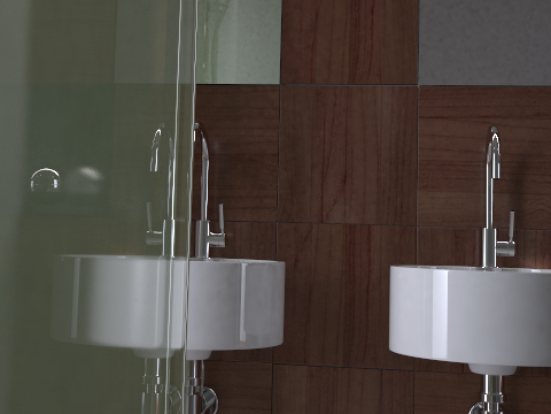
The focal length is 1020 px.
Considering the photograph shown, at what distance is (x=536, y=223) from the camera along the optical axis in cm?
227

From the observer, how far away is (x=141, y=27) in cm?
68

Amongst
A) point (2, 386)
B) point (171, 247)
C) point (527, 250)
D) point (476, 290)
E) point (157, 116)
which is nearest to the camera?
point (2, 386)

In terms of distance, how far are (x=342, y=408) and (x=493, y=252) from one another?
1.58ft

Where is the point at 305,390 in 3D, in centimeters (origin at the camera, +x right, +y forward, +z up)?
(7, 232, -41)

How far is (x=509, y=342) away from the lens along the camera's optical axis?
1862 millimetres

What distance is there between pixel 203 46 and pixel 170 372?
1.66 meters

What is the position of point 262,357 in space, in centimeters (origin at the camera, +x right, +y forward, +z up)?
(-3, 233, -34)

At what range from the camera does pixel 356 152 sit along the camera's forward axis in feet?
7.62

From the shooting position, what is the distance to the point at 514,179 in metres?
2.28

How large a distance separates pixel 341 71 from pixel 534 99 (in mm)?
435

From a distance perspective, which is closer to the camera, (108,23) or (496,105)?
(108,23)

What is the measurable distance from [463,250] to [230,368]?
588mm

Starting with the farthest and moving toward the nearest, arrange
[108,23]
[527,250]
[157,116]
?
[527,250] → [157,116] → [108,23]

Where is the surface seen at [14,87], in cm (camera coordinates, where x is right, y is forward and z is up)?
(-12, 46, 5)

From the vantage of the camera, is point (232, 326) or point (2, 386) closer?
point (2, 386)

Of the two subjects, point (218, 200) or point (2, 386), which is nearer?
point (2, 386)

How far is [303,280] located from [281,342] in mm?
248

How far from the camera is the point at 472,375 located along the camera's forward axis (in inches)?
89.6

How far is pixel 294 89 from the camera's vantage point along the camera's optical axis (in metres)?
2.35

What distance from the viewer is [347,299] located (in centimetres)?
232

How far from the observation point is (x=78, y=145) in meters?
0.56

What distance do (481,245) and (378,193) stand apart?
0.84 ft
